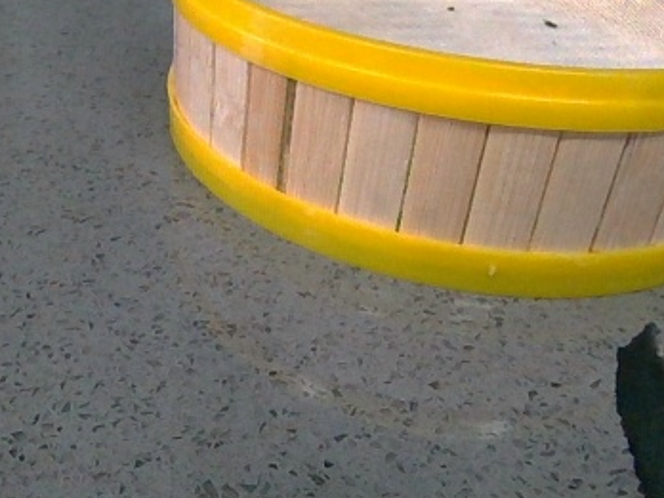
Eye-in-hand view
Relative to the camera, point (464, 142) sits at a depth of 19.9 centimetres.
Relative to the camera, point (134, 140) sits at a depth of 27.9 centimetres.
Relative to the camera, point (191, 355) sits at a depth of 19.2 centimetres.
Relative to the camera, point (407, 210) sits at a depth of 21.5 centimetres.
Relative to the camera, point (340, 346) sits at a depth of 20.4 centimetres.
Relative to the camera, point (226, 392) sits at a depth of 18.4 centimetres.
